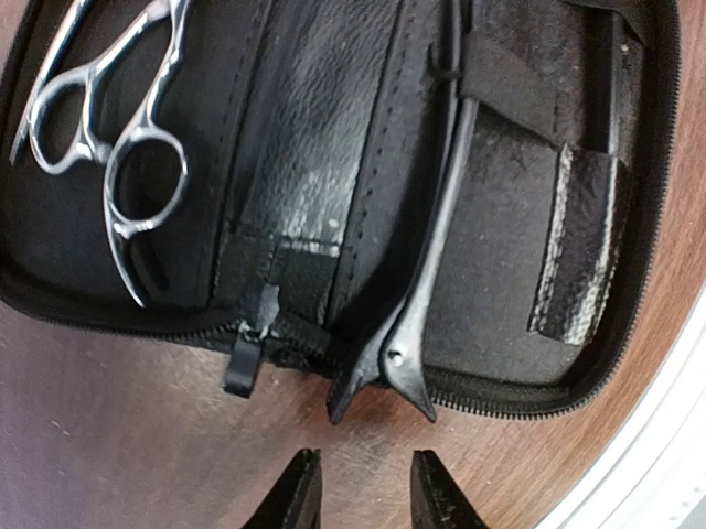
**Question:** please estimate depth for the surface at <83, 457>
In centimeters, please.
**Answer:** 10.6cm

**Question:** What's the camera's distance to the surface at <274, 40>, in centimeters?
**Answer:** 8.2cm

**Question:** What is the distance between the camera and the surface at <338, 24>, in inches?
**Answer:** 3.2in

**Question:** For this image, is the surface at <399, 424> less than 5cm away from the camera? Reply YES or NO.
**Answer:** NO

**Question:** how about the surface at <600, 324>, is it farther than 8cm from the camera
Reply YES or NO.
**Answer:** YES

